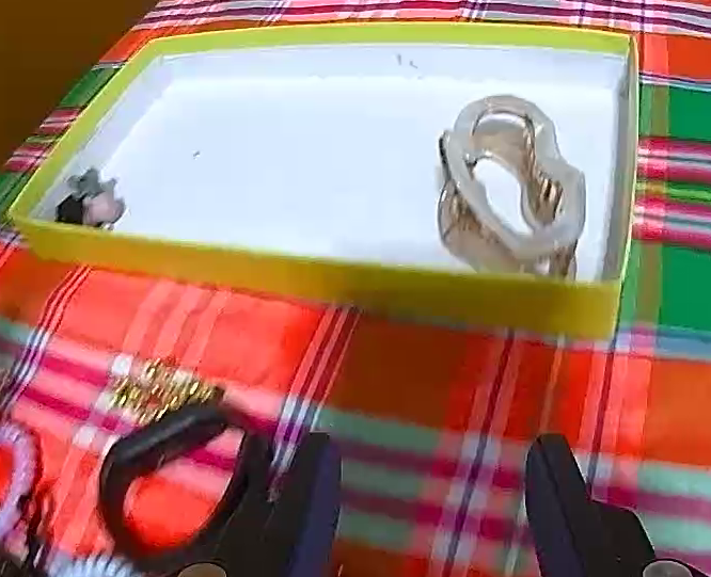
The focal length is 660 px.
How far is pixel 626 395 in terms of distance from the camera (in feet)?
0.670

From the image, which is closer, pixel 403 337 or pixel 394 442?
pixel 394 442

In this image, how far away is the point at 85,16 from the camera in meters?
0.834

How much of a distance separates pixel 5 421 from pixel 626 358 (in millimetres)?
254

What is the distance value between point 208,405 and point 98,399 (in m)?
0.064

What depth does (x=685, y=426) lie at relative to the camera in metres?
0.191

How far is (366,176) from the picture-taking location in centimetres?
29.5

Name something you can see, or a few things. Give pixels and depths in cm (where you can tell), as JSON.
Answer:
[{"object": "black bangle", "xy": [177, 481]}, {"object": "small dark trinket", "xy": [89, 204], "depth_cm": 30.9}, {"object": "yellow-rimmed box", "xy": [327, 273], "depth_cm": 23.5}]

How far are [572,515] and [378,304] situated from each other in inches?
6.25

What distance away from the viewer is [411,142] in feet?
0.993

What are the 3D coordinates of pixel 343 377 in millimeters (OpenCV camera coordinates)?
(-5, 32, 235)

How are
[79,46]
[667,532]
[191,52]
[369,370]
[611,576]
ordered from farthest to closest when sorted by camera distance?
1. [79,46]
2. [191,52]
3. [369,370]
4. [667,532]
5. [611,576]

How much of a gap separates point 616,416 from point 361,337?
9.6 centimetres

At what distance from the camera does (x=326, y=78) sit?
351 millimetres

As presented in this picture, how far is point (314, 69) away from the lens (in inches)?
13.81

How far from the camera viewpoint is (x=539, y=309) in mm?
215

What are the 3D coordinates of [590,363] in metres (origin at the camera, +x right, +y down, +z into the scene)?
(0.080, 0.026, 0.215)

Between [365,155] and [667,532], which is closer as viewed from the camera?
[667,532]
